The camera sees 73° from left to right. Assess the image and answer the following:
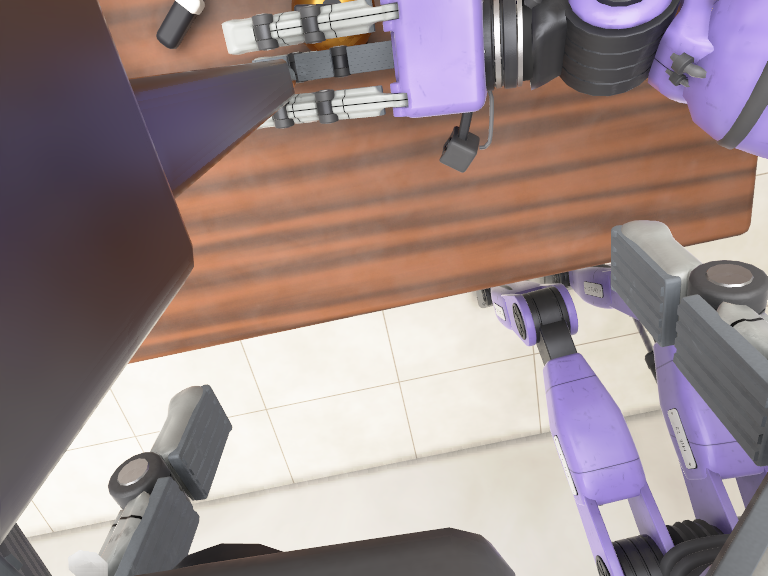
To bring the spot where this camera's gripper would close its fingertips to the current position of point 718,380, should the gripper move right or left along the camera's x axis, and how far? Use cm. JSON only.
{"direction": "right", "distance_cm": 6.5}

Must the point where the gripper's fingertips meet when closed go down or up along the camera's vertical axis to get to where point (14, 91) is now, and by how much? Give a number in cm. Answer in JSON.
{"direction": "up", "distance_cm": 2.4}

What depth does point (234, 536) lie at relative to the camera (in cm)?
150.5

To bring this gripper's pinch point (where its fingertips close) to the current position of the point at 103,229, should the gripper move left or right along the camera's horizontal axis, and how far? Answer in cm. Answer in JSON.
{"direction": "left", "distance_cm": 3.6}

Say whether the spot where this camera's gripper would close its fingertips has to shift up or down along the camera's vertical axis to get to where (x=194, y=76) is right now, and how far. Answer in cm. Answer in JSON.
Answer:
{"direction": "up", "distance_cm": 6.2}

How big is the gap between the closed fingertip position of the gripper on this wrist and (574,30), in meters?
0.261

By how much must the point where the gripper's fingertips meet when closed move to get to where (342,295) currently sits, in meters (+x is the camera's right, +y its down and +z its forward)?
(-0.047, 0.004, 0.410)

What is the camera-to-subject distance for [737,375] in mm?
95

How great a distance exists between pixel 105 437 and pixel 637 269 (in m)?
1.715

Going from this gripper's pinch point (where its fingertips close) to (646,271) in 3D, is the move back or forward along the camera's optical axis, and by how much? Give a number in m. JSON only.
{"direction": "back", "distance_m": 0.030}

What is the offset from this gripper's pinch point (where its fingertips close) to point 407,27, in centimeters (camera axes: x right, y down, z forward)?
(1.3, -17.0, 17.4)

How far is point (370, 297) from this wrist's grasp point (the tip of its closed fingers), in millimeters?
414

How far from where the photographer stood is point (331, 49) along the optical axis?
0.404 metres

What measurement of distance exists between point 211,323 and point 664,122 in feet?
1.680

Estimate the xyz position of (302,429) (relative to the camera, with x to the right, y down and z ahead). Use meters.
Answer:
(-0.247, 0.428, 1.560)

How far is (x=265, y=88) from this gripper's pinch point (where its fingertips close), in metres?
0.148

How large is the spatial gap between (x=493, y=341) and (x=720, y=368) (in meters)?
1.401

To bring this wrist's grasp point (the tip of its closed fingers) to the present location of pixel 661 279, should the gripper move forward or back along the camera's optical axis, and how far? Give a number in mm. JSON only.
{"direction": "back", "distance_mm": 36}

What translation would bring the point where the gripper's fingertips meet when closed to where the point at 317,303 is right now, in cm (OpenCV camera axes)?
(-7.5, 1.3, 41.3)

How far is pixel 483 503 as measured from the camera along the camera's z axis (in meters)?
1.434
